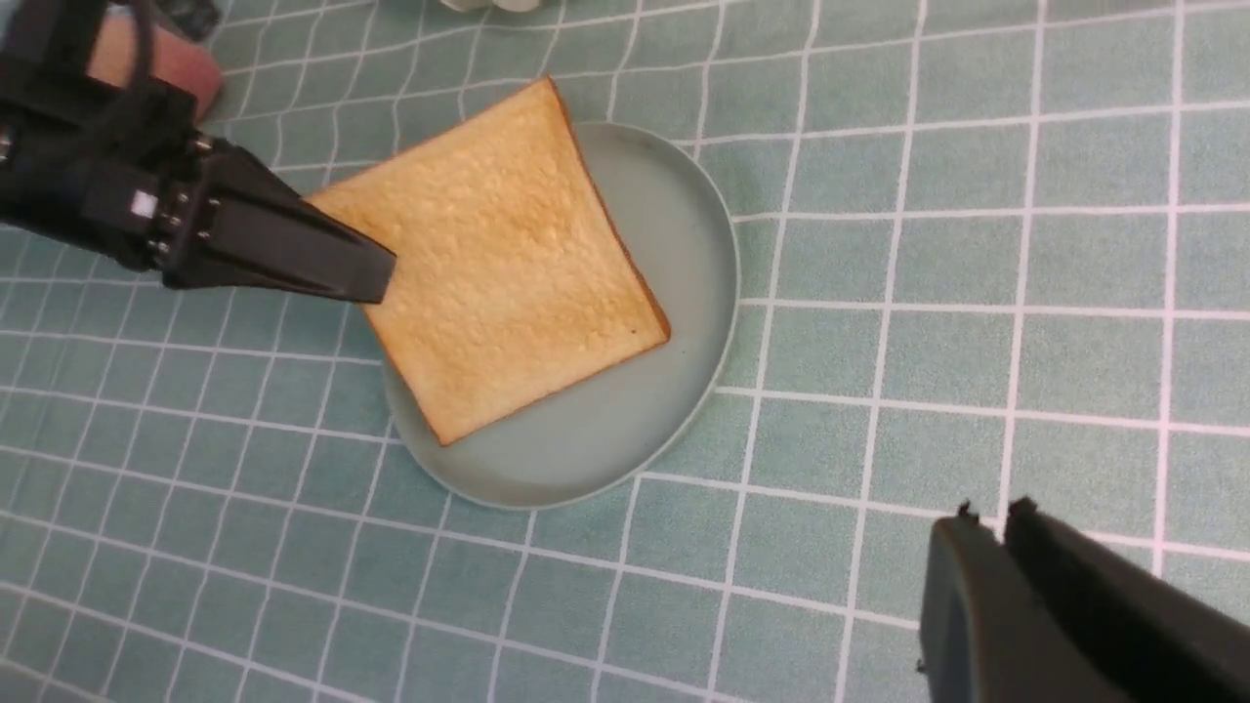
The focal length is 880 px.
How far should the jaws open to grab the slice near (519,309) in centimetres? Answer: 11.4 centimetres
